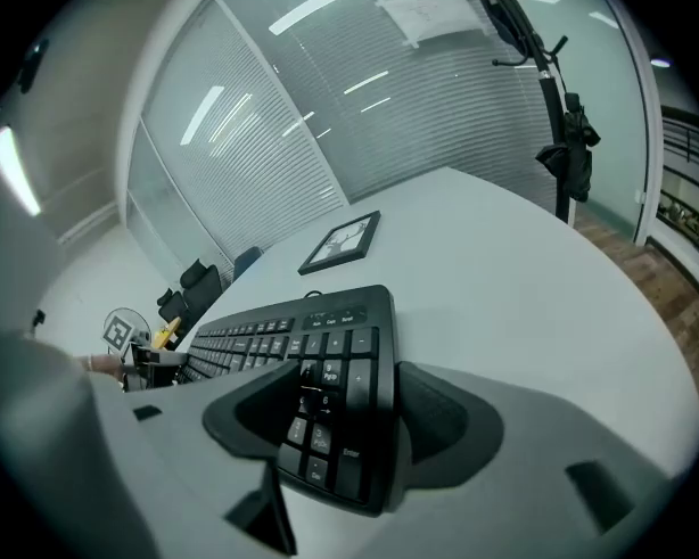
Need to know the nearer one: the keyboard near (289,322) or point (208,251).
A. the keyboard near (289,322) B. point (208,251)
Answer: A
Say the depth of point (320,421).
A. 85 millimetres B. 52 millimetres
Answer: A
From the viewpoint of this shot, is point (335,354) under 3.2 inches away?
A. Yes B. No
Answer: B
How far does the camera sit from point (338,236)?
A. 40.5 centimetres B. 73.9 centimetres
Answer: A
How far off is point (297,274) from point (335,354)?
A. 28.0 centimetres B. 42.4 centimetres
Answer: A
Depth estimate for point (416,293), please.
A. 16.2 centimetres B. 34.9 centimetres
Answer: A
